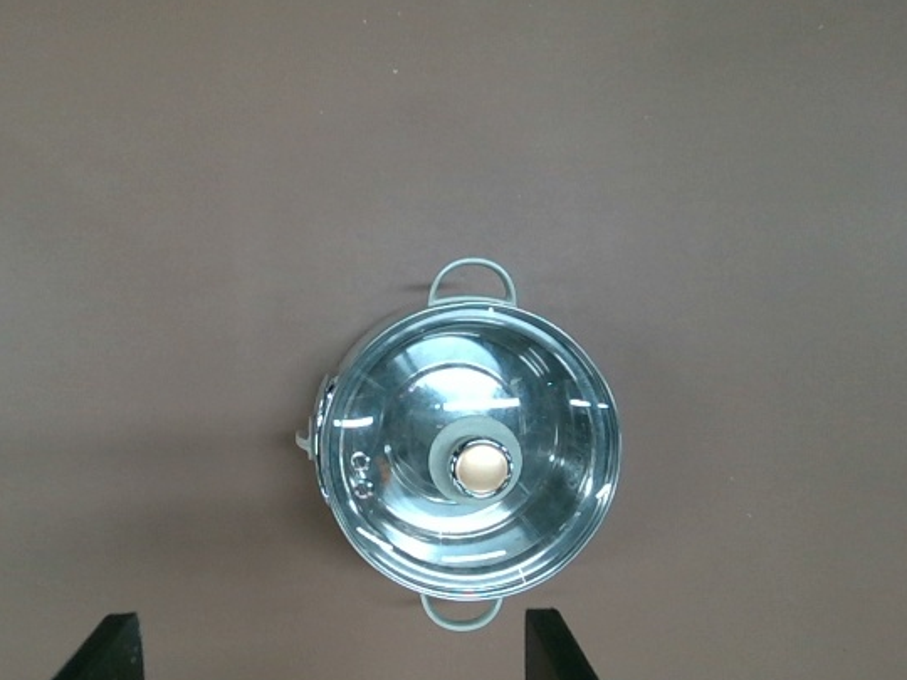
Looking at the steel pot, how wide is it, in cm? Roughly is fine. Leave out the unit.

24

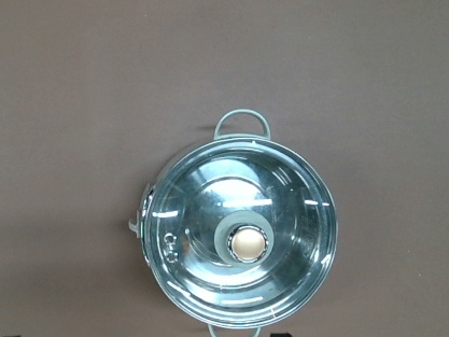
Looking at the pot, how wide is it, in cm? Roughly is fine. Leave out the unit.

24

